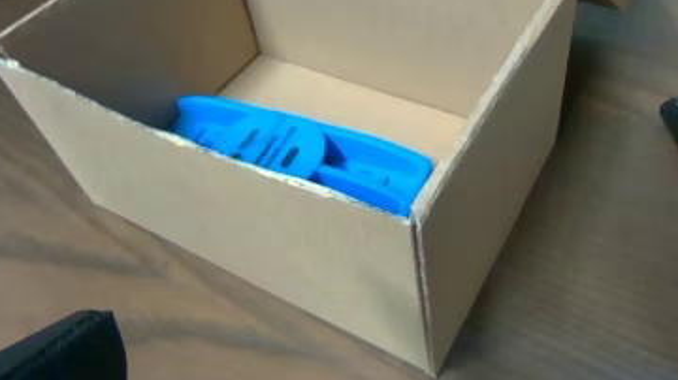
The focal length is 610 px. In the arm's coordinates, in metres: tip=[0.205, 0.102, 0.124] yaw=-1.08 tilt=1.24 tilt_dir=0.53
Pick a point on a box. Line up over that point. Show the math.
Box: pixel (366, 14)
Spot straight below the gripper: below the picture
Error right in the picture ≈ -0.026 m
Error up in the picture ≈ 0.214 m
Picture right, in the arm's axes = (cos(yaw), sin(yaw)) = (cos(-1.08), sin(-1.08)) = (0.471, -0.882)
Picture up, in the arm's axes = (-sin(yaw), cos(yaw)) = (0.882, 0.471)
Move = error right × picture right + error up × picture up = -0.026 × (0.471, -0.882) + 0.214 × (0.882, 0.471) = (0.177, 0.124) m
New position = tip + move = (0.205, 0.102) + (0.177, 0.124) = (0.382, 0.226) m
Distance to move = √(0.177² + 0.124²) = 0.216 m
Lined up already (within 0.02 m)? 0.216 ≥ 0.02, so no
